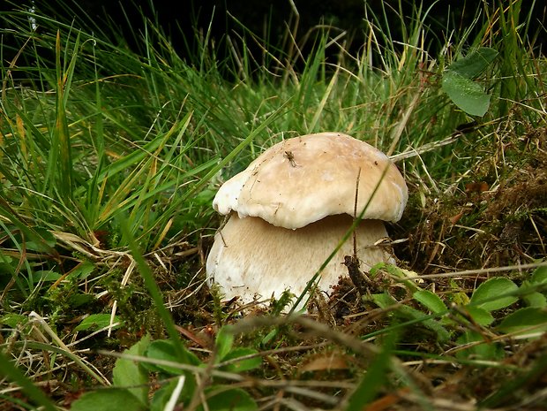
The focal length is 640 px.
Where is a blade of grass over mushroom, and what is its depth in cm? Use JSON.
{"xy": [338, 247], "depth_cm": 26.1}
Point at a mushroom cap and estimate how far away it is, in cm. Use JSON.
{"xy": [315, 182], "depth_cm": 34.1}
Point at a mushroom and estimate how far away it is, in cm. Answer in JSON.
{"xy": [303, 216], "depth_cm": 33.4}
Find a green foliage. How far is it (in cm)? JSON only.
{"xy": [466, 81], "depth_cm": 41.1}
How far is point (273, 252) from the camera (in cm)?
36.4
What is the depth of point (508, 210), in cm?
36.1
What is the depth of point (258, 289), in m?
0.362
